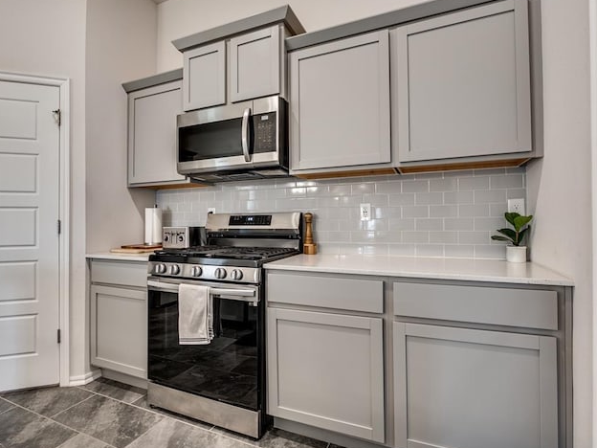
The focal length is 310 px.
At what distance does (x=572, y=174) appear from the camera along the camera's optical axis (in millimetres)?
1154

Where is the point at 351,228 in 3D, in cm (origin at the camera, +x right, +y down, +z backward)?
(36, 3, -211)

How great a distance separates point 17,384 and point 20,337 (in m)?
0.31

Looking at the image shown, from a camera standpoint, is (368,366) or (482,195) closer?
(368,366)

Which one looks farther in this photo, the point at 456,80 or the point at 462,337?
the point at 456,80

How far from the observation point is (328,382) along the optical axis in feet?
5.01

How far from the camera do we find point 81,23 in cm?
229

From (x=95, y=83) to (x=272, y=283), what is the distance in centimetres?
209

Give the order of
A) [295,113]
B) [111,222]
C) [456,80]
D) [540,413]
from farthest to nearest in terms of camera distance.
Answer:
[111,222] → [295,113] → [456,80] → [540,413]

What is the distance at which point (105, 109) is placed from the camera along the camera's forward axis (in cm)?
242

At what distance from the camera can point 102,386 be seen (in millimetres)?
2203

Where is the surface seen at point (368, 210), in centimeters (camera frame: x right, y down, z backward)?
(47, -9, -207)

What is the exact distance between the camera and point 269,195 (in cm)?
236

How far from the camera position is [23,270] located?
2.15 meters

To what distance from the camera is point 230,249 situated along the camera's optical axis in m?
2.13

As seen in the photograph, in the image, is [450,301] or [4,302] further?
[4,302]

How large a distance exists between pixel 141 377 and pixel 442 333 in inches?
75.7

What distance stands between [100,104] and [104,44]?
48 cm

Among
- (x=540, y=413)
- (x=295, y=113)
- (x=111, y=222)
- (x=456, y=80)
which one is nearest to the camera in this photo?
(x=540, y=413)

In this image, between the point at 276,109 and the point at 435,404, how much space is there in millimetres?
1726

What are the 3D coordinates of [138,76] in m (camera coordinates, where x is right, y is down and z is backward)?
(-1.39, -1.29, -2.70)

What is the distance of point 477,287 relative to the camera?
1255 millimetres

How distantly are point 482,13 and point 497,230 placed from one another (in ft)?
3.66
